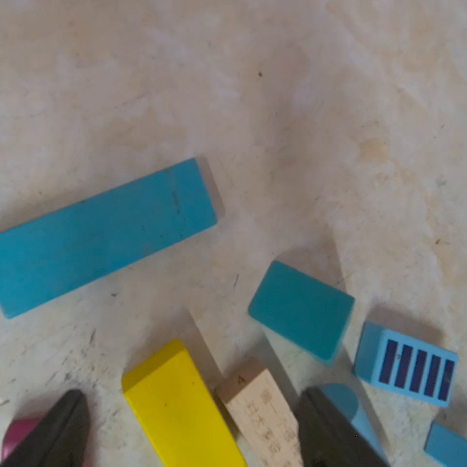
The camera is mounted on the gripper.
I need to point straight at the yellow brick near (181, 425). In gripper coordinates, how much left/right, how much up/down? 0.2 inches to the left, then 1.7 inches down
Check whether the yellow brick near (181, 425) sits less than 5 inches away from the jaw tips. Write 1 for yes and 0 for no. 1
